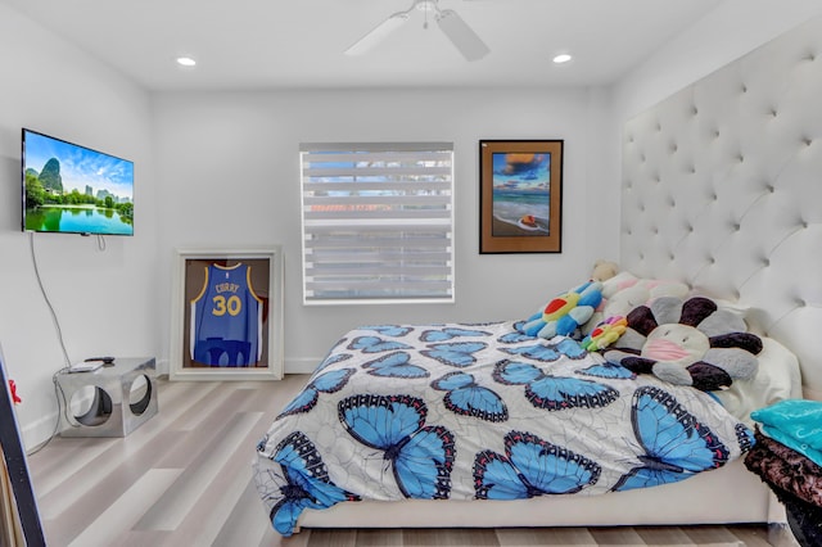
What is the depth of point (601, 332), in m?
2.24
